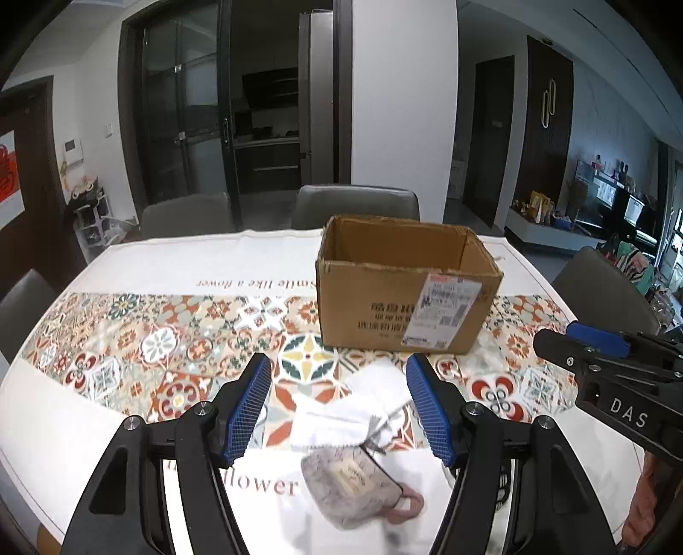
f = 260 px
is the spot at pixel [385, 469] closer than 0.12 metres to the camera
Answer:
Nope.
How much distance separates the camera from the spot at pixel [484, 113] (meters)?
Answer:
2.287 metres.
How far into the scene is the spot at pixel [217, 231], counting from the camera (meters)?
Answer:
0.733 metres.
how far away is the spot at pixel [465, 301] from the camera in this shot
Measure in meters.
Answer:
0.299 metres.
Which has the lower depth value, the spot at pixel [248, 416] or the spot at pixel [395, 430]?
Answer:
The spot at pixel [248, 416].
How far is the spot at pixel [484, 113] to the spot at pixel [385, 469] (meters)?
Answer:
3.558 metres.
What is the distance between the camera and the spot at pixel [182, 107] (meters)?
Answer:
1.136 metres.
